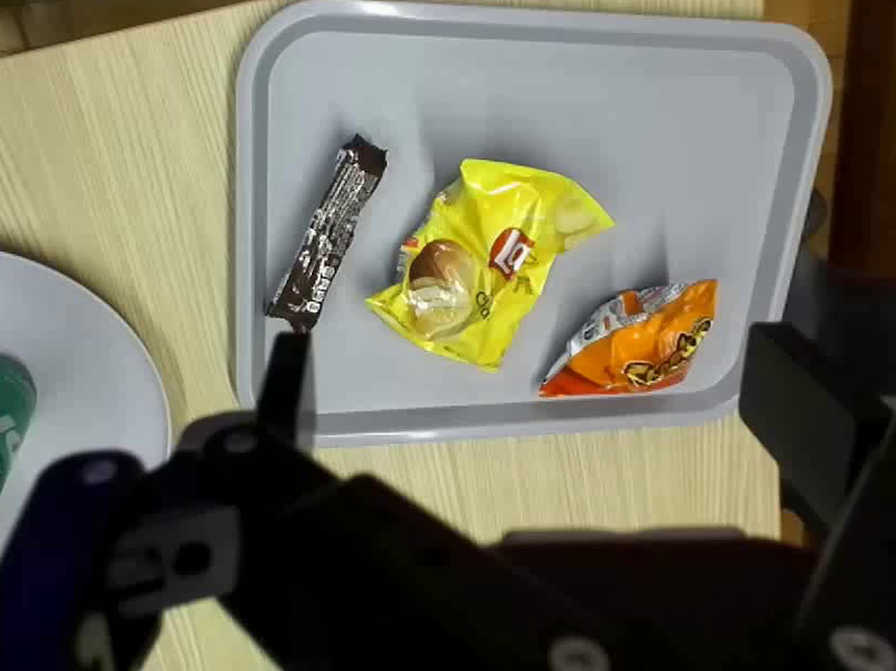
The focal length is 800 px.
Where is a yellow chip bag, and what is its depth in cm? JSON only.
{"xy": [515, 213], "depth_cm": 49.5}
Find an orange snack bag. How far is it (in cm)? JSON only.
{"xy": [631, 346], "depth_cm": 54.7}
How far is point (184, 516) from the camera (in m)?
0.100
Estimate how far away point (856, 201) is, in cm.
146.1
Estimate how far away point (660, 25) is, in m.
0.521
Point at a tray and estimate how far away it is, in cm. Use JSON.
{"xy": [661, 106], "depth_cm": 55.4}
